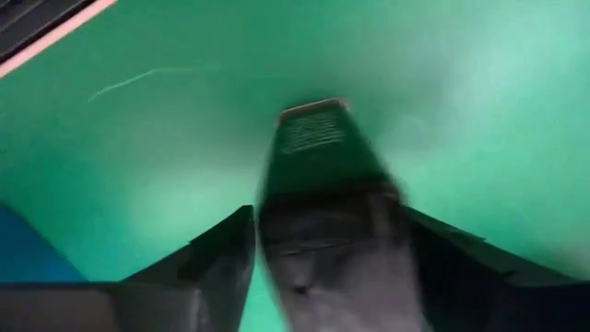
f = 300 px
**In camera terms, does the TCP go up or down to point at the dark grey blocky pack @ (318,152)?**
up

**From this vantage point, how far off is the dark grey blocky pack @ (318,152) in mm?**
77

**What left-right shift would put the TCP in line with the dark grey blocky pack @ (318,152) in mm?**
5 left

